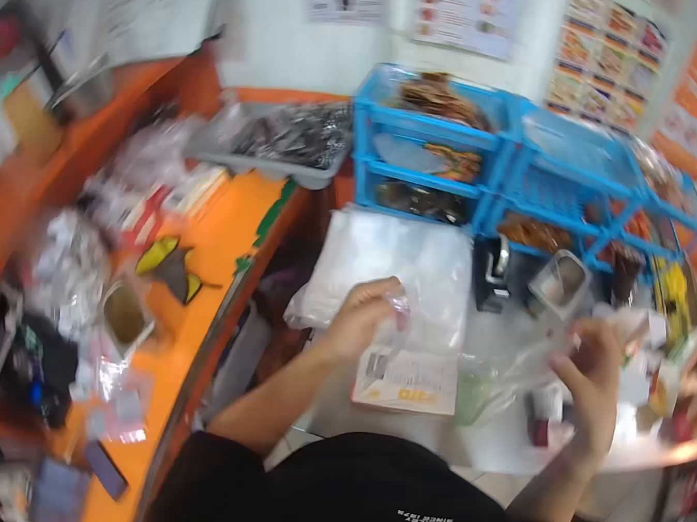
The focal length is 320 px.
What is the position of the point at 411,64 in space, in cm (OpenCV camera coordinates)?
(13.3, -42.5, 58.3)

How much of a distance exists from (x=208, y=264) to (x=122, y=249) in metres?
0.264

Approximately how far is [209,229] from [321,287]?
388mm

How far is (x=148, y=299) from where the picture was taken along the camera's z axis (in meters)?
0.682

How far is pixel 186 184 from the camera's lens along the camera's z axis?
78.3 centimetres

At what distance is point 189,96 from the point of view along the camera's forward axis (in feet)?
3.078

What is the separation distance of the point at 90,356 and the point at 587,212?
4.366 ft

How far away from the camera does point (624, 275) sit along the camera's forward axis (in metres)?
0.612

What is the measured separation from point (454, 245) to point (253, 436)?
0.535m

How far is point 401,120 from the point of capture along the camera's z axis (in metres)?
0.537

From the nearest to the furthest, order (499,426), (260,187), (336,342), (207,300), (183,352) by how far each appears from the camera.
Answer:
(336,342)
(499,426)
(183,352)
(207,300)
(260,187)

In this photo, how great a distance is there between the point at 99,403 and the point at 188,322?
0.347 metres

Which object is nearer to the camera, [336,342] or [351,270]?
[336,342]

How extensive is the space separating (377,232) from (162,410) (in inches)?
24.57

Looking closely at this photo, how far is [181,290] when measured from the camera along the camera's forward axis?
686 mm

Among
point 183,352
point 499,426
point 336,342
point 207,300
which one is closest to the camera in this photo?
point 336,342

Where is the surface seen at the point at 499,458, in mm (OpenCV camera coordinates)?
(306, 405, 504)

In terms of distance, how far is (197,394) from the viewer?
62.5 cm

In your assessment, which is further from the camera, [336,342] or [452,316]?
[452,316]

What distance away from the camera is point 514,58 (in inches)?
19.42

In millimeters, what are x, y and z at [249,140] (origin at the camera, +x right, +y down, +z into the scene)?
(-302, -367, 892)

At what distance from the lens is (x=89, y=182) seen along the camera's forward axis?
61.8 cm
